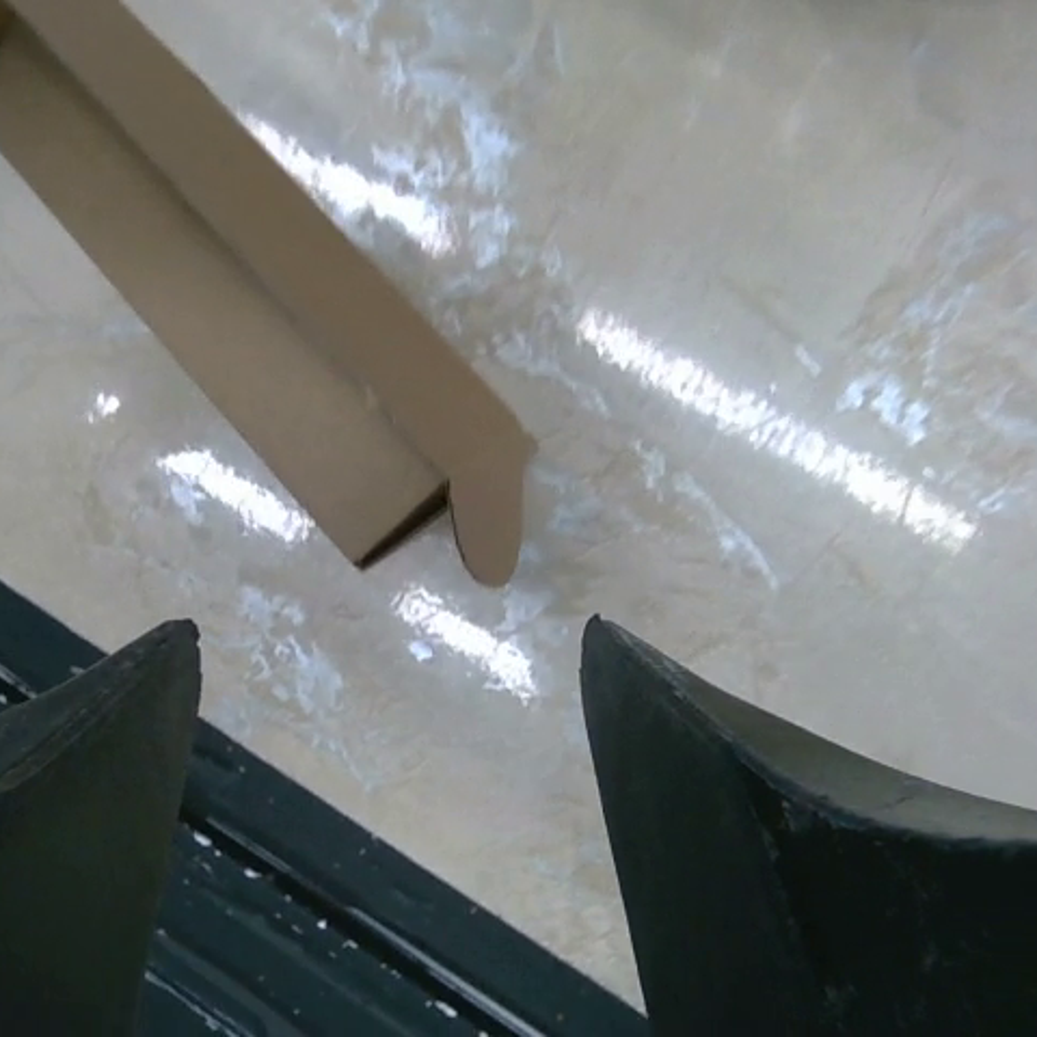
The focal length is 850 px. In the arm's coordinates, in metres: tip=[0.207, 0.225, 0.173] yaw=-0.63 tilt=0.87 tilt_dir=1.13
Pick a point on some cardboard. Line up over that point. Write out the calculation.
Cardboard: pixel (370, 420)
Where the gripper would land: (491, 570)
Gap right in the image ~ -0.020 m
Gap up in the image ~ 0.044 m
Image right, in the arm's axes = (cos(yaw), sin(yaw)) = (cos(-0.63), sin(-0.63)) = (0.808, -0.589)
Image up, in the arm's axes = (-sin(yaw), cos(yaw)) = (0.589, 0.808)
Move = gap right * image right + gap up * image up = -0.020 * (0.808, -0.589) + 0.044 * (0.589, 0.808) = (0.010, 0.047) m
Goal = tip + move = (0.207, 0.225) + (0.010, 0.047) = (0.217, 0.272) m
Distance to move = sqrt(0.010**2 + 0.047**2) = 0.048 m
Lined up already (within 0.02 m)? 0.048 >= 0.02, so no
